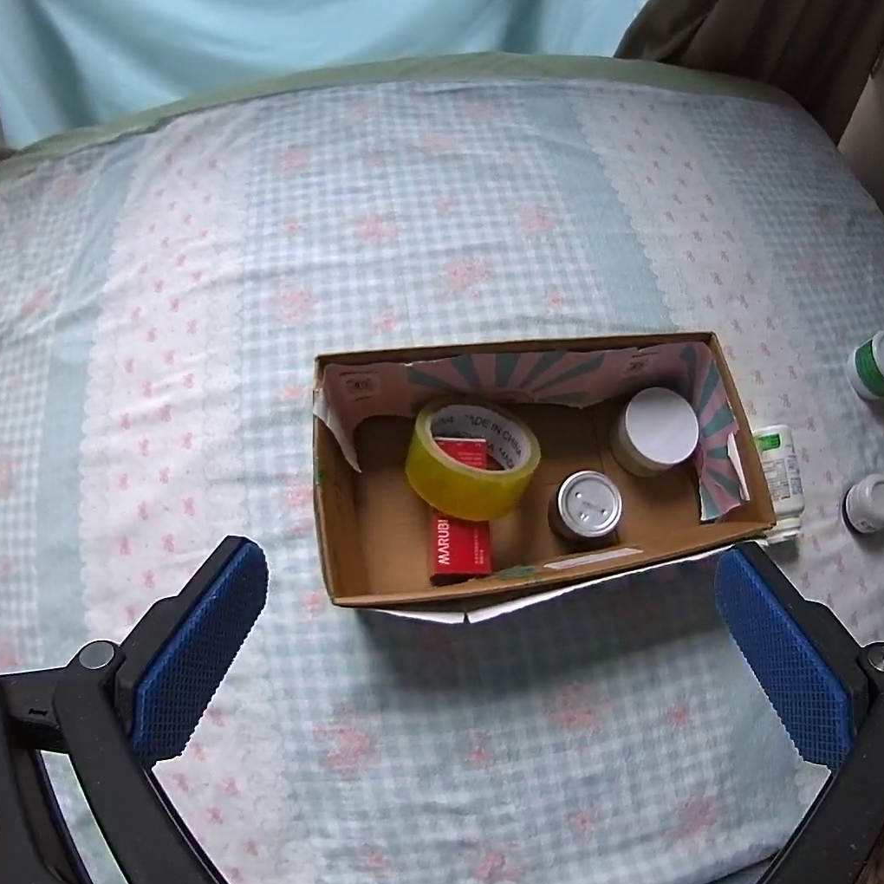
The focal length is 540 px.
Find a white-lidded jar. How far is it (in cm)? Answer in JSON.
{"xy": [654, 434], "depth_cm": 42.8}
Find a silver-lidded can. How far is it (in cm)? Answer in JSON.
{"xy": [587, 509], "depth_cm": 40.1}
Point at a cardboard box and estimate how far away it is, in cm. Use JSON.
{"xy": [370, 520], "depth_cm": 41.0}
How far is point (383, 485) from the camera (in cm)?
42.4
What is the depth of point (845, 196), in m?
0.662
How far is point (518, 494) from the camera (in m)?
0.381
